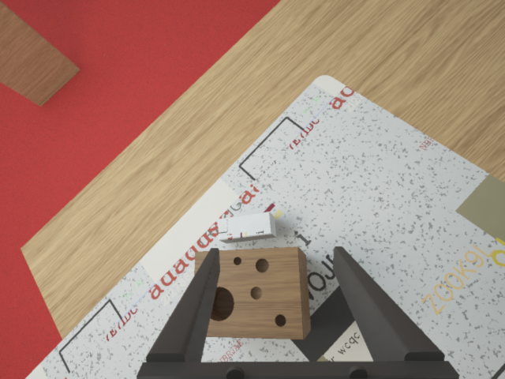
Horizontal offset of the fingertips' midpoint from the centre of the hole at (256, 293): 0.03 m
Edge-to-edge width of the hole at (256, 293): 0.01 m
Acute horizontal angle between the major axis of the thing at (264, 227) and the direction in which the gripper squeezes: 4 degrees
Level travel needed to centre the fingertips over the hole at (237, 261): 0.04 m
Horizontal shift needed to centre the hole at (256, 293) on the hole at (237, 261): 0.03 m
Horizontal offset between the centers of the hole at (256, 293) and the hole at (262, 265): 0.02 m
